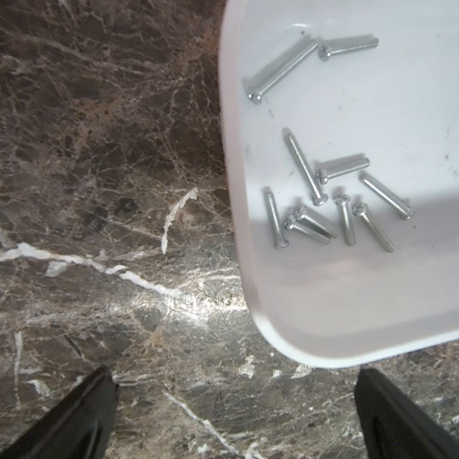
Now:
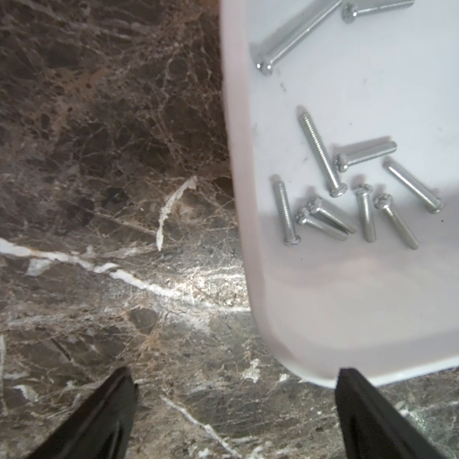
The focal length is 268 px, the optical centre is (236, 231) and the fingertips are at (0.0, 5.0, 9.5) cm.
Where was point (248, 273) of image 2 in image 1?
[243, 272]
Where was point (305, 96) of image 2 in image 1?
[290, 120]
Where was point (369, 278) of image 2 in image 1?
[350, 277]
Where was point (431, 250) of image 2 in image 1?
[404, 251]
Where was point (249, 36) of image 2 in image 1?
[242, 71]
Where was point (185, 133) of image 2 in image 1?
[187, 151]
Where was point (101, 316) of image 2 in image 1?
[110, 314]
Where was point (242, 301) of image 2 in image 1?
[238, 301]
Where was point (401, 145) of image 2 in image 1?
[373, 161]
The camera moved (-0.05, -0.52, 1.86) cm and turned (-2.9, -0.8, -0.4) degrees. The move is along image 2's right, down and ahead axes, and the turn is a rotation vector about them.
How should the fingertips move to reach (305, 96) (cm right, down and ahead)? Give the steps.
Match in image 1: (290, 120)
Lens distortion: small
Without the rotation = (290, 120) rotated by (2.9, 0.8, 0.4) degrees = (296, 104)
Parallax in x = 296 - 305 = -9 px, too small to triangulate
Depth ≈ 12.4 cm
Right of the camera ≈ 3.2 cm
Down from the camera ≈ -5.8 cm
From the fingertips = (right, down, depth) - fingertips = (3.2, -5.8, 12.4) - (0.0, 5.0, 9.5) = (3.2, -10.8, 2.9) cm
Is that point where the fingertips would close? no
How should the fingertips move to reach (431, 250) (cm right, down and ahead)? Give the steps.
Match in image 1: (404, 251)
Lens distortion: small
Without the rotation = (404, 251) rotated by (2.9, 0.8, 0.4) degrees = (409, 239)
Parallax in x = 409 - 431 = -22 px
Pixels from centre = 409 - 236 = 173 px
Depth = (focal length * move right - pixels from centre * move ahead) / parallax = (268 * (-0.05) - 173 * 1.86) / (-22) = (-13.4 - 321.78) / (-22) = -335.18 / (-22) = 15.2 cm
Right of the camera = (x - centre x) * depth / focal length = (431 - 236) * 15.2 / 268 = 11.1 cm
Down from the camera = (y - centre y) * depth / focal length = (250 - 231) * 15.2 / 268 = 1.1 cm
From the fingertips = (right, down, depth) - fingertips = (11.1, 1.1, 15.2) - (0.0, 5.0, 9.5) = (11.1, -3.9, 5.7) cm
Is that point where the fingertips would close? no
